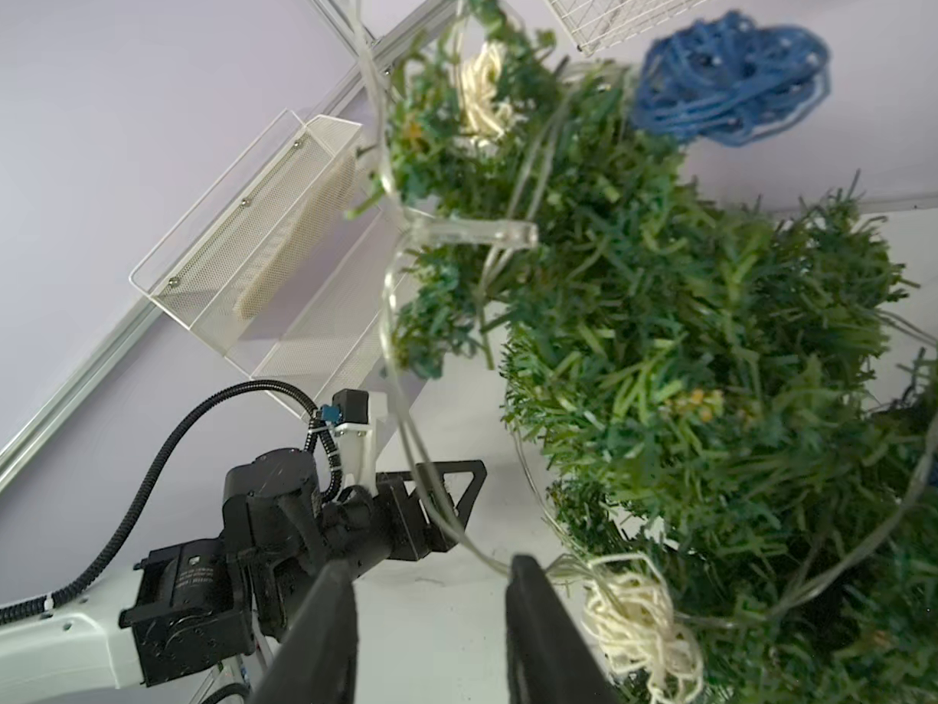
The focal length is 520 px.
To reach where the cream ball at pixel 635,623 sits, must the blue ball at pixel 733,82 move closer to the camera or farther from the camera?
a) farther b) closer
a)
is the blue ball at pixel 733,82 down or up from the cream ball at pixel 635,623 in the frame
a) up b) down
a)
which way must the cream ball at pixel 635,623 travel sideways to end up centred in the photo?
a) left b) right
a)
